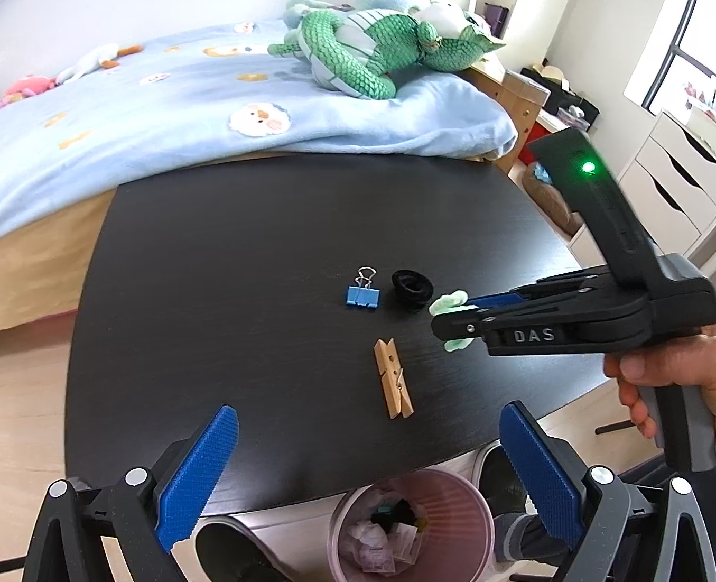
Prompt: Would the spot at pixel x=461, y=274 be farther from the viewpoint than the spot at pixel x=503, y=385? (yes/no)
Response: yes

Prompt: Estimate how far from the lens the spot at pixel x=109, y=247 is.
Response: about 27.2 centimetres

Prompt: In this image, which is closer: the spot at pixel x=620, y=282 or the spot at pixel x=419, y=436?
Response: the spot at pixel x=620, y=282

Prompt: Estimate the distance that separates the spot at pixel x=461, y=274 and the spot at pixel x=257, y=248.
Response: about 20.1 centimetres

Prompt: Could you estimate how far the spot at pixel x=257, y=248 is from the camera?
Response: about 29.7 centimetres

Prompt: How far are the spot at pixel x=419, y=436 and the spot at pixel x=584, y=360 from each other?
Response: about 20.6 centimetres

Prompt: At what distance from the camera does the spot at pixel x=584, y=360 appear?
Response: about 27.5 centimetres

